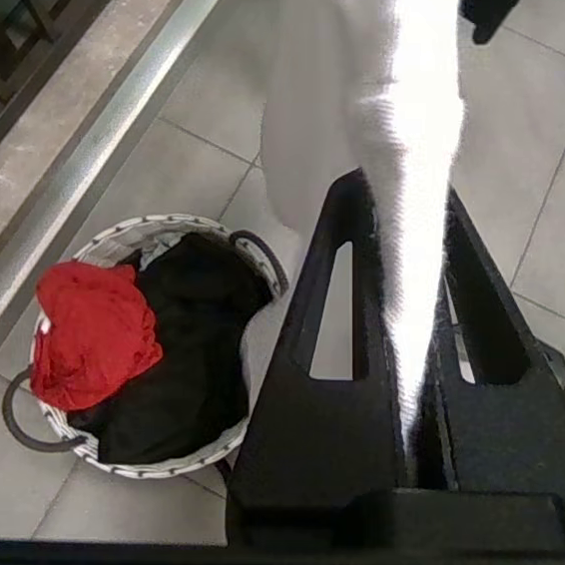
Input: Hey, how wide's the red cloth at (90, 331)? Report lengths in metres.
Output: The red cloth at (90, 331): about 0.170 metres.
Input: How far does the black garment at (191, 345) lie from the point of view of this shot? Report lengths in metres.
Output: About 0.937 metres from the camera.
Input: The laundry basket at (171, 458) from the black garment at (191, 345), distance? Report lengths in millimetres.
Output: 157 millimetres or so.
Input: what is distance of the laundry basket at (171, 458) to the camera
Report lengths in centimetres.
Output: Looks like 90.4 centimetres.
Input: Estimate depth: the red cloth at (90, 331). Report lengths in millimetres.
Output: Looks like 884 millimetres.
